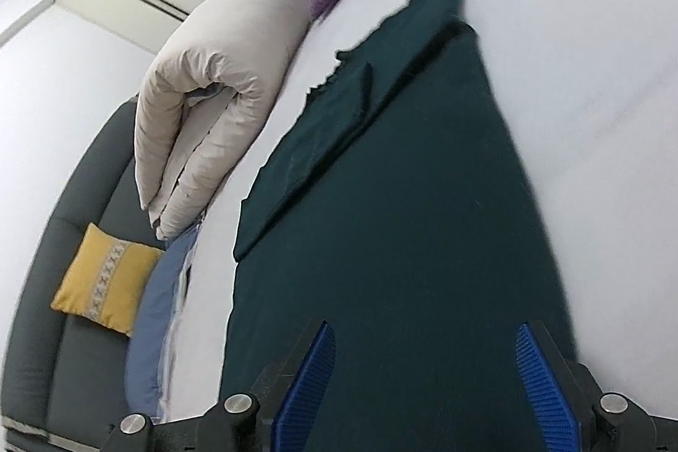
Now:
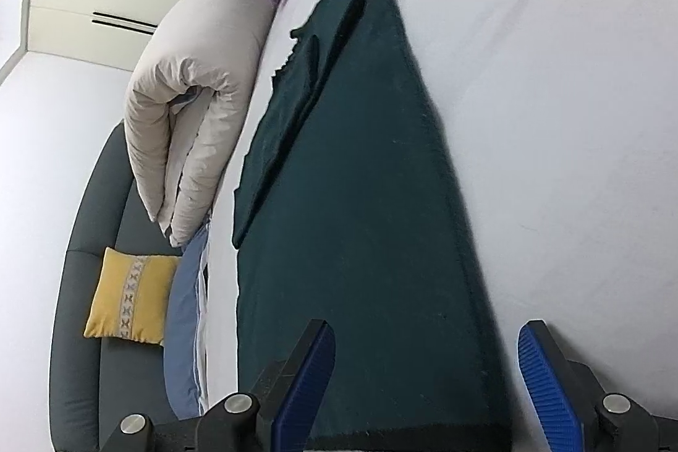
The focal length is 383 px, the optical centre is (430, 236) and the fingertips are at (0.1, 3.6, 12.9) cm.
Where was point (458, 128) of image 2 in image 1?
[558, 209]
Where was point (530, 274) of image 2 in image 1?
[637, 356]
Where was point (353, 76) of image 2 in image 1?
[421, 120]
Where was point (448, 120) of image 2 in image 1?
[545, 197]
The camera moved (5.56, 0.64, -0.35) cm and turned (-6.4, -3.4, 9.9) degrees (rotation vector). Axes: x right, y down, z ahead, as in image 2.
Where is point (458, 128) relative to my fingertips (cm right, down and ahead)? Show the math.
Match in image 1: (558, 209)
Lens distortion: small
With the camera's turn undone = (558, 209) rotated by (6.4, 3.4, -9.9) degrees = (576, 140)
Disparity in x = 576 − 458 = 118 px
Pixels from centre = 576 − 430 = 146 px
Depth = (focal length × move right − pixels from centre × move ahead) / disparity = (383 × 5.56 − 146 × (-0.35)) / 118 = (2129.48 − (-51.1)) / 118 = 2180.58 / 118 = 18.5 cm
Right of the camera = (x − centre x) × depth / focal length = (458 − 430) × 18.5 / 383 = 1.4 cm
Down from the camera = (y − centre y) × depth / focal length = (128 − 236) × 18.5 / 383 = -5.2 cm
From the fingertips = (right, down, depth) − fingertips = (1.4, -5.2, 18.5) − (0.1, 3.6, 12.9) = (1.3, -8.8, 5.6) cm
Is that point where the fingertips would close? no
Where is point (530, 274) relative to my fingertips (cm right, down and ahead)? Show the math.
Match in image 1: (637, 356)
Lens distortion: too large to triangulate
Depth ≈ 13.2 cm
Right of the camera = (x − centre x) × depth / focal length = (530 − 430) × 13.2 / 383 = 3.4 cm
Down from the camera = (y − centre y) × depth / focal length = (274 − 236) × 13.2 / 383 = 1.3 cm
From the fingertips = (right, down, depth) − fingertips = (3.4, 1.3, 13.2) − (0.1, 3.6, 12.9) = (3.3, -2.3, 0.3) cm
Is that point where the fingertips would close? no
